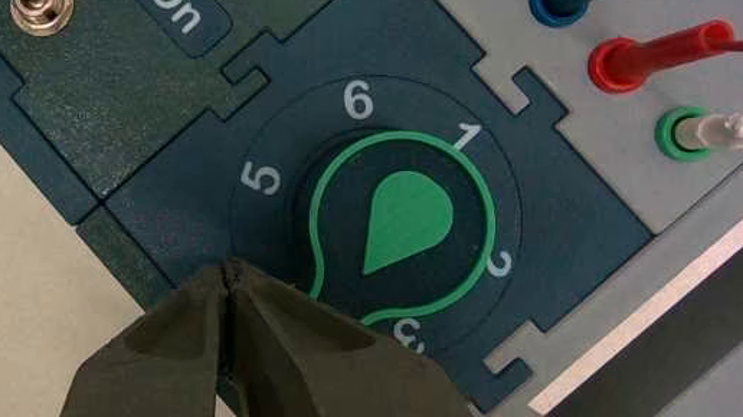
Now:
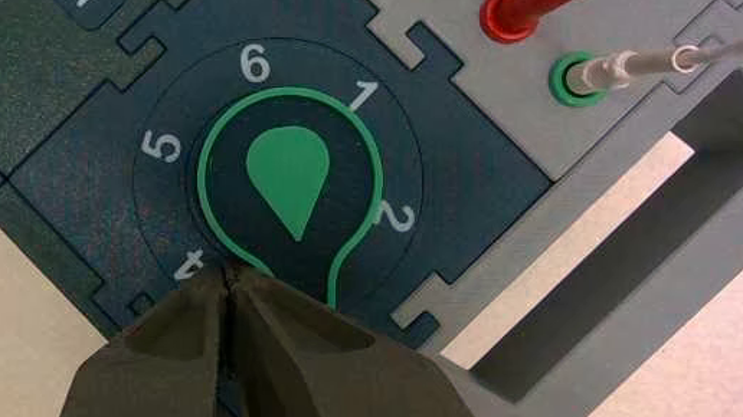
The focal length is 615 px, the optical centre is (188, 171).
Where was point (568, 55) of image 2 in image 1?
[678, 108]
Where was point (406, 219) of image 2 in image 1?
[504, 264]
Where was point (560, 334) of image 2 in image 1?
[650, 387]
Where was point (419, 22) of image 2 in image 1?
[526, 67]
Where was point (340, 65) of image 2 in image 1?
[443, 106]
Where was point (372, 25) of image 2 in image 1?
[477, 67]
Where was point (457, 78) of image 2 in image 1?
[561, 125]
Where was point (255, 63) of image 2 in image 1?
[358, 100]
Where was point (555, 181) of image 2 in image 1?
[656, 235]
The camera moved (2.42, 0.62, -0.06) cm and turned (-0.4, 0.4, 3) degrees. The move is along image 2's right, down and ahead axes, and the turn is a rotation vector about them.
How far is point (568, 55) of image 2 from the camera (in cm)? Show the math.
Match in image 1: (678, 108)
Lens distortion: small
Corrected for the turn = (678, 108) rotated by (0.4, -0.4, -3) degrees = (667, 79)
Parallax in x = 667 - 568 = 99 px
Pixels from centre = 667 - 188 = 479 px
Depth = (focal length × move right - pixels from centre × move ahead) / parallax = (615 × 2.42 - 479 × (-0.06)) / 99 = (1488.3 - (-28.74)) / 99 = 1517.04 / 99 = 15.3 cm
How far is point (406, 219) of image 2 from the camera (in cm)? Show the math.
Match in image 1: (504, 264)
Lens distortion: small
Corrected for the turn = (504, 264) rotated by (0.4, -0.4, -3) degrees = (503, 243)
Parallax in x = 503 - 406 = 97 px
Pixels from centre = 503 - 188 = 315 px
Depth = (focal length × move right - pixels from centre × move ahead) / parallax = (615 × 2.42 - 315 × (-0.06)) / 97 = (1488.3 - (-18.9)) / 97 = 1507.2 / 97 = 15.5 cm
